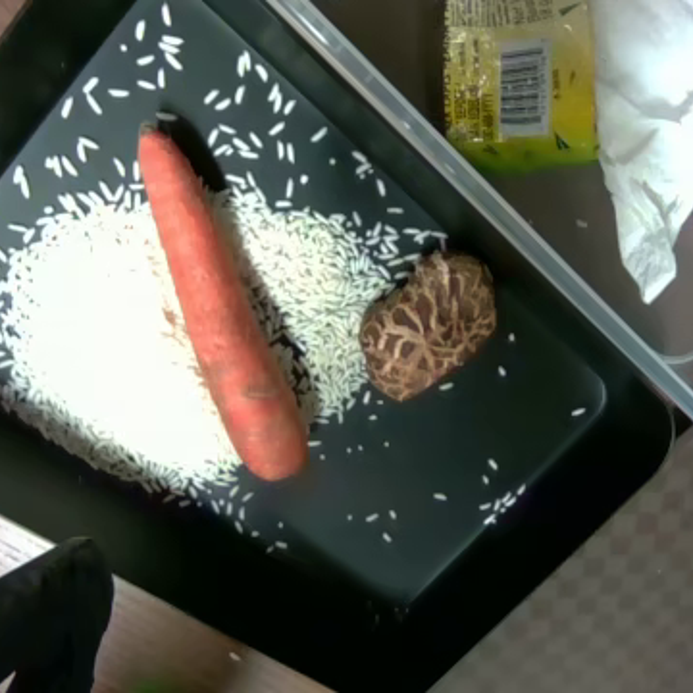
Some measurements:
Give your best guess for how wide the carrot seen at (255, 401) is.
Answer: Something like 0.9 in.
